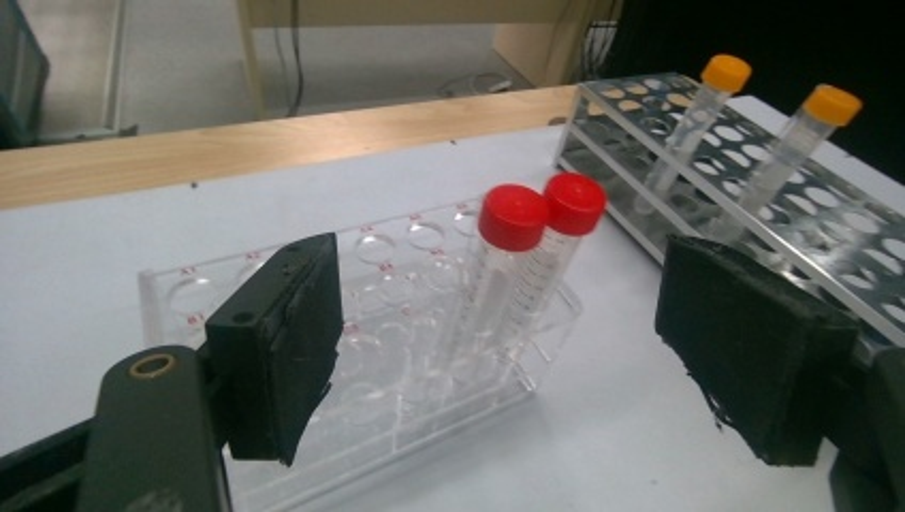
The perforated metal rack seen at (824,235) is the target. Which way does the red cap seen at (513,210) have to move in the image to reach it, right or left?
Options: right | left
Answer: right
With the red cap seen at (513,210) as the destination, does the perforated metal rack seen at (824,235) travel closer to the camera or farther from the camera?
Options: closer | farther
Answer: closer
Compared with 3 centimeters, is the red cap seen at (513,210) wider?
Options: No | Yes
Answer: No
